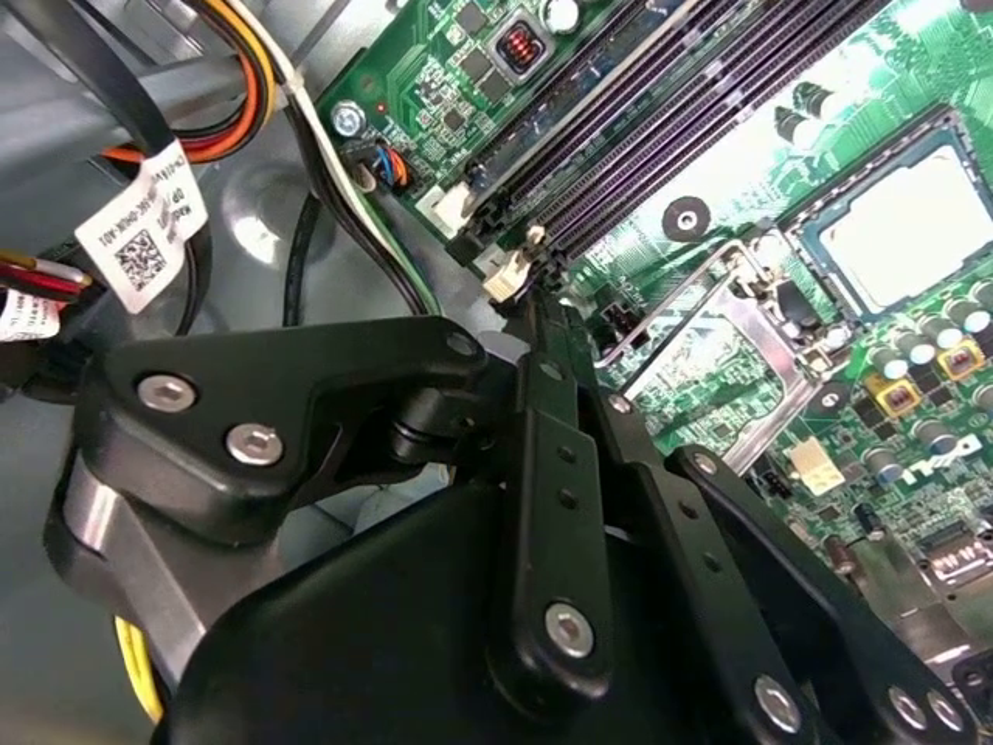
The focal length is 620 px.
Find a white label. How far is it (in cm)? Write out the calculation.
Location: (135, 236)
Endpoints: (121, 194), (184, 257)
Apparent span = √((184 - 121)² + (257 - 194)²) = 89 px
Physical span ≈ 1.2 cm
Distance = focal length · physical span / apparent span = 620 · 1.2 / 89 = 8.4 cm
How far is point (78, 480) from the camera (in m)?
0.072
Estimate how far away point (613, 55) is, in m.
0.123
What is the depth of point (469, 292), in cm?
17.5
